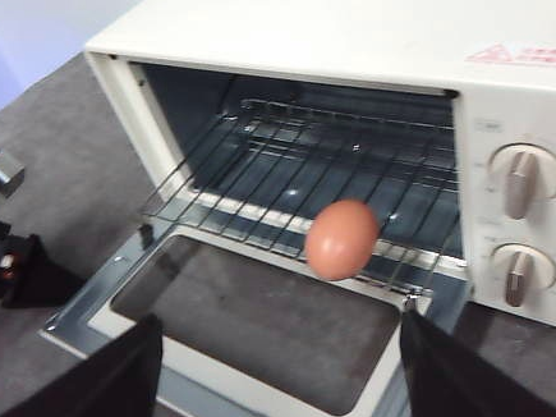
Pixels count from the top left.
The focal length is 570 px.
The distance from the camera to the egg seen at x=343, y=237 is 38.5 cm.
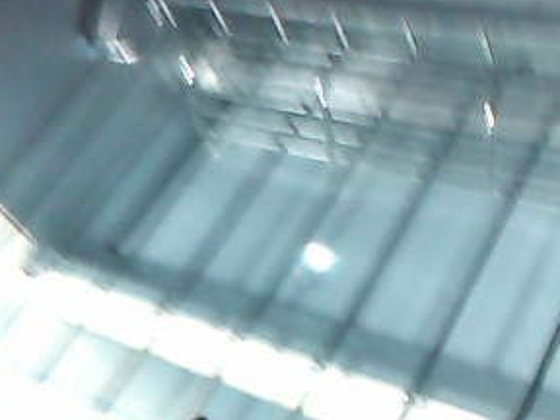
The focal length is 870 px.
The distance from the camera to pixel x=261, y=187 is 33.3 cm.
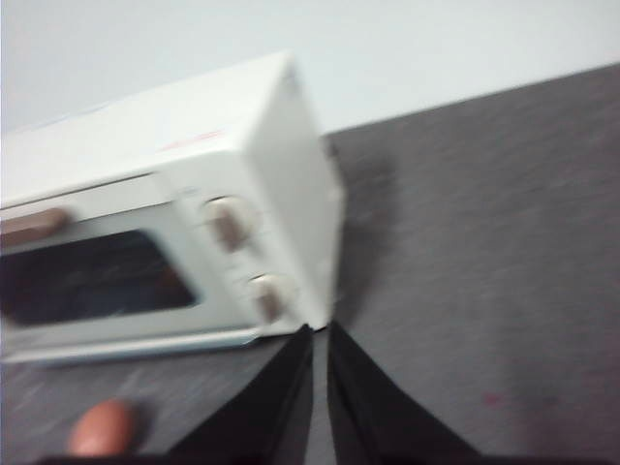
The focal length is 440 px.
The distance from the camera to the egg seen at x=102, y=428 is 34.9 cm.
